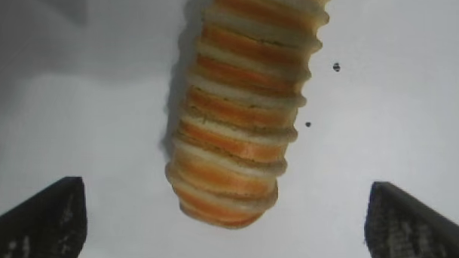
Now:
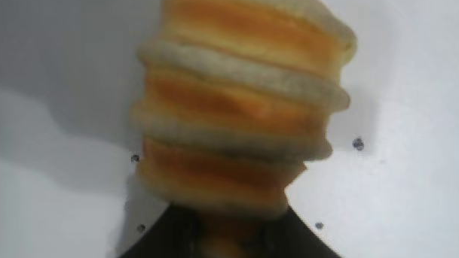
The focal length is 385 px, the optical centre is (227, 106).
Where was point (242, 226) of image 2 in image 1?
moved
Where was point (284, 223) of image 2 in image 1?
on the gripper
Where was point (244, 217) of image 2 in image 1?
moved
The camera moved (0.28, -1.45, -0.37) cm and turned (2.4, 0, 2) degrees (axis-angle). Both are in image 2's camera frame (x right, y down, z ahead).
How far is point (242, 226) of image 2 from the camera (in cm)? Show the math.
In image 1: it moved, so can't triangulate
Depth ≈ 9.8 cm
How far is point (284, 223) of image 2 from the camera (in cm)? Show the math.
In image 1: it moves with the camera, so can't triangulate
Depth ≈ 9.1 cm
